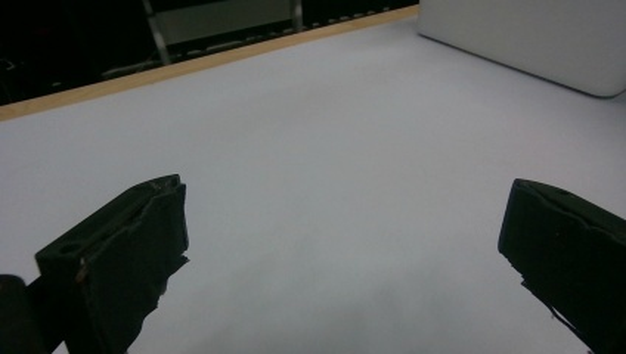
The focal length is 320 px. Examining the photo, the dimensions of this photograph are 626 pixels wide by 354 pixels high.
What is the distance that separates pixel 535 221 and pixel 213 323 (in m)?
0.155

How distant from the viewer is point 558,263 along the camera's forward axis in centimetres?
7.3

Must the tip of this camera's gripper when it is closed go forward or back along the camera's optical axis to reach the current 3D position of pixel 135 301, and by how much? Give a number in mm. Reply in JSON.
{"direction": "back", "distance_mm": 48}

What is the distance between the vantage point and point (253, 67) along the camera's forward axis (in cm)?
41.1

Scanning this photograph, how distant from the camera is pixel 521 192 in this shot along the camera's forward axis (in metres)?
0.082

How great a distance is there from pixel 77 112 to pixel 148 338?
0.939 ft

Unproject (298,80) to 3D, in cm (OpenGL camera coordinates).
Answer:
(-1.7, 11.4, -37.7)

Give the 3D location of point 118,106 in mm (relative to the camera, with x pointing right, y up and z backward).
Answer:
(-211, 77, -346)

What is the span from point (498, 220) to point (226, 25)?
5.731 feet

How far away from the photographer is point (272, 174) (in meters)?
0.254

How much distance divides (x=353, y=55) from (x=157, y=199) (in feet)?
1.325

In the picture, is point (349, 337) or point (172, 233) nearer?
point (172, 233)

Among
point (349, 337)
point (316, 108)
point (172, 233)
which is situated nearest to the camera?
point (172, 233)

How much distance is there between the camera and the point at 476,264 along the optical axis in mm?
190

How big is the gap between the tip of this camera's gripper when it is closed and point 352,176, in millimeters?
139

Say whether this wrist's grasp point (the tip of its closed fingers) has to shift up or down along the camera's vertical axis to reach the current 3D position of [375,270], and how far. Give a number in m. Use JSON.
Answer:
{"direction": "down", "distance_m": 0.048}

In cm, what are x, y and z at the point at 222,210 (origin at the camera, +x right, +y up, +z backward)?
(-6.5, -2.3, -22.8)

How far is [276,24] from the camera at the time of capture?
5.835ft

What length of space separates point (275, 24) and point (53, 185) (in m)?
1.748

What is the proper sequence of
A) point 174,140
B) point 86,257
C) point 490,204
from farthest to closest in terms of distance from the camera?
point 174,140 > point 490,204 > point 86,257

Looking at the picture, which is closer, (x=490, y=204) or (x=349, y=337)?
(x=349, y=337)

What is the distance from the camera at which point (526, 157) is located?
26.1 cm

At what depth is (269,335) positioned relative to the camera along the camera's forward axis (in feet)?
0.535

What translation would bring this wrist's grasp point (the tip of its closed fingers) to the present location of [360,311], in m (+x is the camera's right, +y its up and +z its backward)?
(0.016, -0.065, -0.057)

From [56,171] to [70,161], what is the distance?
0.014m

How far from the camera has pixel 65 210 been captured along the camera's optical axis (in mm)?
232
